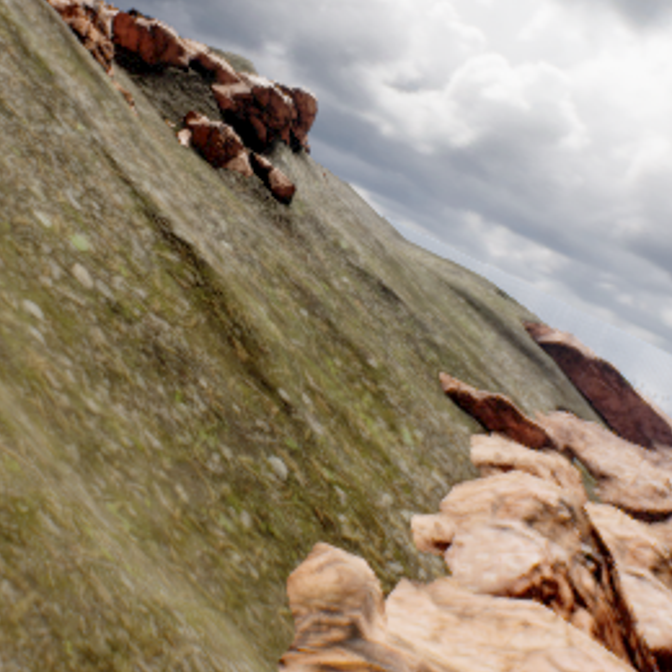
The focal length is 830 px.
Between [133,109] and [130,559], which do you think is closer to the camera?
[130,559]

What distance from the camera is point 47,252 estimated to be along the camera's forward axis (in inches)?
1406

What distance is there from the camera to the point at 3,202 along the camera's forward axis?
1355 inches

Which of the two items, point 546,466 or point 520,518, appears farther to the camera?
point 546,466

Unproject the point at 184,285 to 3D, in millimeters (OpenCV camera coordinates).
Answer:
(-8607, -3107, 46398)

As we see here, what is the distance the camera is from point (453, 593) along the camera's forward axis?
147 ft

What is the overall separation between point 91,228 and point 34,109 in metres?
8.84

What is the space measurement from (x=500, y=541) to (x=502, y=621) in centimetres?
911

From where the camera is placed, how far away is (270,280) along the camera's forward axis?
210ft

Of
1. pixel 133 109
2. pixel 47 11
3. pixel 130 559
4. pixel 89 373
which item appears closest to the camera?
pixel 130 559

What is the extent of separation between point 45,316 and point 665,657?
45781 mm

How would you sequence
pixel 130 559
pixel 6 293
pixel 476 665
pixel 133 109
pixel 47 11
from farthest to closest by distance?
pixel 133 109 > pixel 47 11 > pixel 476 665 > pixel 6 293 > pixel 130 559

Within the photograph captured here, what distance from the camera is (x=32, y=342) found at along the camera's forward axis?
30.0 meters

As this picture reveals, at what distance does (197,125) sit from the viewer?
76.0 m

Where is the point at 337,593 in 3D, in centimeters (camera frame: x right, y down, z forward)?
(-11, 954, 3488)

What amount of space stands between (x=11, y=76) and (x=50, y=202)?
1081 cm

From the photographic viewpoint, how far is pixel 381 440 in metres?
56.3

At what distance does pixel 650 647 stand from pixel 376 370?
980 inches

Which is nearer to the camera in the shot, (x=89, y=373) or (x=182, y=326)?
(x=89, y=373)

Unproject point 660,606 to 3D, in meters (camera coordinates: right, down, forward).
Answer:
(21.19, 16.95, 60.97)

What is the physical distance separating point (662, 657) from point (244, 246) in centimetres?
3888

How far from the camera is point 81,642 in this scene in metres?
17.7

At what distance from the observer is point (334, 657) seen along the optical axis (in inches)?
1212
